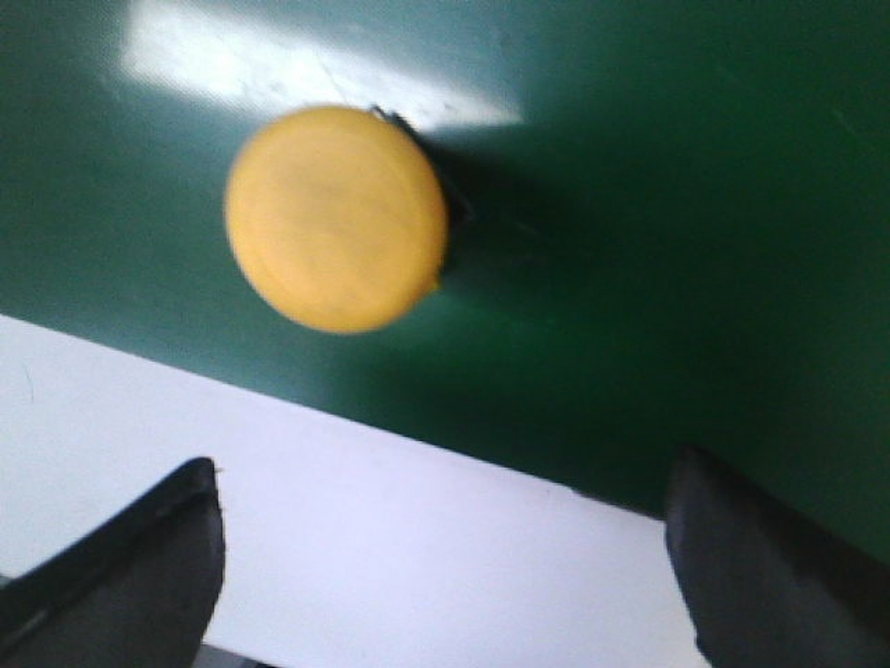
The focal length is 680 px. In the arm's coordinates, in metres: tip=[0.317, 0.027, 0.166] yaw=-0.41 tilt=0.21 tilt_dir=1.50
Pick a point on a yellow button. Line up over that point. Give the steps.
Yellow button: at (338, 219)
Where the gripper would land: (474, 381)
Error right in the image ≈ -0.019 m
Error up in the image ≈ 0.048 m
Image right, in the arm's axes = (cos(yaw), sin(yaw)) = (cos(-0.41), sin(-0.41)) = (0.917, -0.399)
Image up, in the arm's axes = (-sin(yaw), cos(yaw)) = (0.399, 0.917)
Move = error right · image right + error up · image up = -0.019 · (0.917, -0.399) + 0.048 · (0.399, 0.917) = (0.002, 0.052) m
Goal = tip + move = (0.317, 0.027) + (0.002, 0.052) = (0.319, 0.079) m
Distance to move = √(0.002² + 0.052²) = 0.052 m
Lined up to begin with (within 0.02 m)? 0.052 ≥ 0.02, so no
